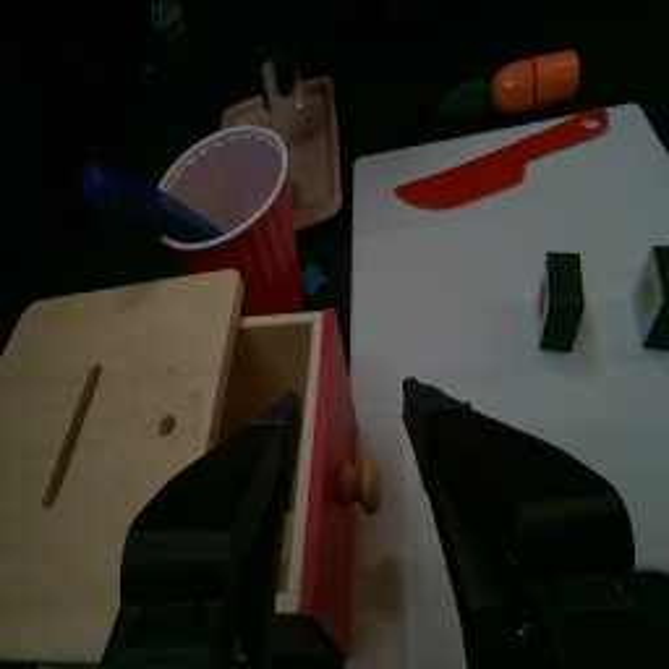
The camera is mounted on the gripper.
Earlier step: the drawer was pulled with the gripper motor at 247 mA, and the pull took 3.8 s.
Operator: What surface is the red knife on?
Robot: A flat white board
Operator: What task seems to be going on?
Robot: The gripper seems to be opening or closing the drawer of a small box.
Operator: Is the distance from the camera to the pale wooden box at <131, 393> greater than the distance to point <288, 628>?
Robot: yes
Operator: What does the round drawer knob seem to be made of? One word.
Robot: Wood
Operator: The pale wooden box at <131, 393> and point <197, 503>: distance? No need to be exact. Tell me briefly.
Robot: Just about 0.13 metres.
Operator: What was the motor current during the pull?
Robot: The motor current was 247 mA.
